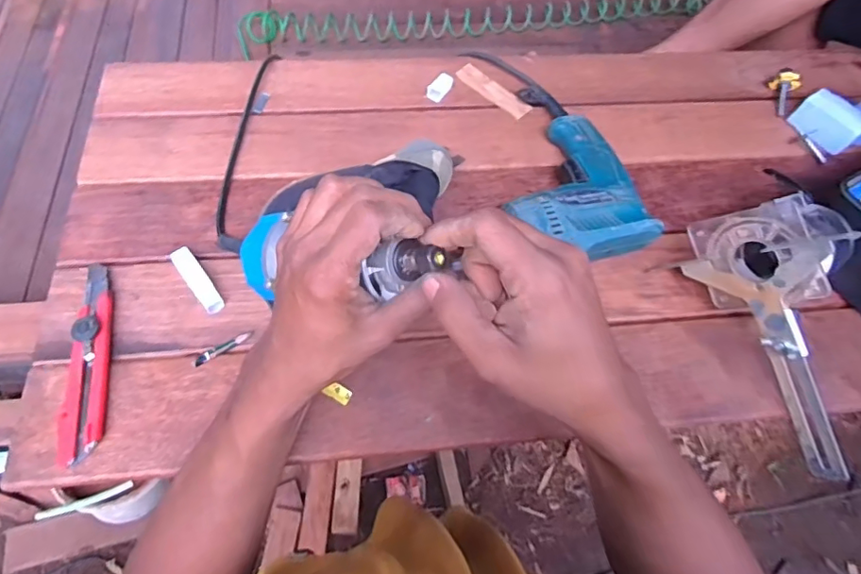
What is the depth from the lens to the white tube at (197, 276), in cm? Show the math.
Opposite edges: (176, 249), (219, 312)
Actual size across the line of sight ≈ 6.9 cm
Size in the image = sqrt((219 - 176)^2 + (312 - 249)^2) = 76 px
Focal length ≈ 540 px
Depth = focal length * actual size / size in the image = 540 * 6.9 / 76 = 49.0 cm
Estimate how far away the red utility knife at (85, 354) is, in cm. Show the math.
Opposite edges: (94, 264), (74, 465)
Actual size across the line of sight ≈ 16.6 cm
Size in the image = sqrt((94 - 74)^2 + (465 - 264)^2) = 202 px
Depth = focal length * actual size / size in the image = 540 * 16.6 / 202 = 44.4 cm
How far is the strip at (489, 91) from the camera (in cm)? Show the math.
Opposite edges: (460, 68), (525, 115)
Actual size across the line of sight ≈ 9.8 cm
Size in the image = sqrt((525 - 460)^2 + (115 - 68)^2) = 80 px
Depth = focal length * actual size / size in the image = 540 * 9.8 / 80 = 66.2 cm
